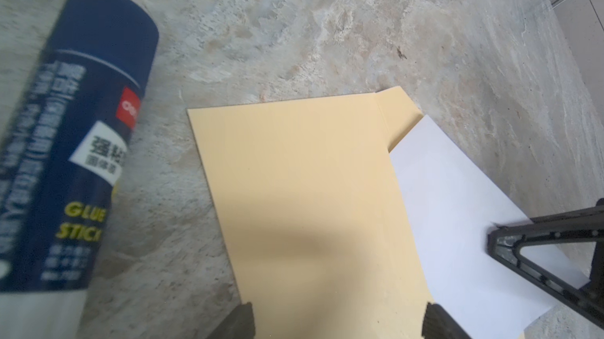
the plain tan paper envelope near (300, 169) L/R of the jaws	left
hand-cam up/down offset from the gripper axis to the plain tan paper envelope near (300, 169)	up 2.9cm
fingertip plane to the plain tan paper envelope near (300, 169)	5.2cm
